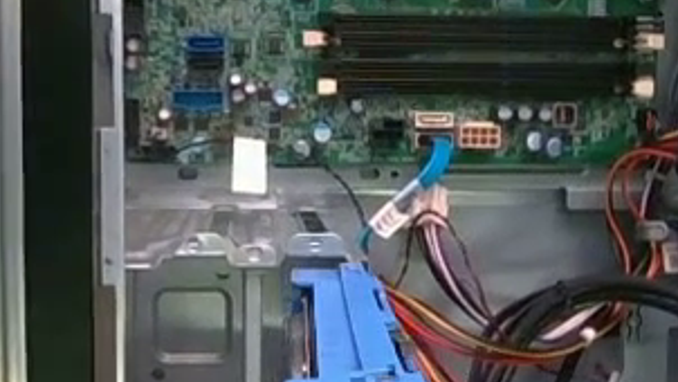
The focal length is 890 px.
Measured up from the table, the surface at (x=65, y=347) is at 172mm.
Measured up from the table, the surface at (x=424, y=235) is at 17mm.
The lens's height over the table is 417mm.
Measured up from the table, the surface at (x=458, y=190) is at 0mm.
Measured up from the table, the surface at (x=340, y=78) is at 18mm.
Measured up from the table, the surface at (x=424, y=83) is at 18mm.
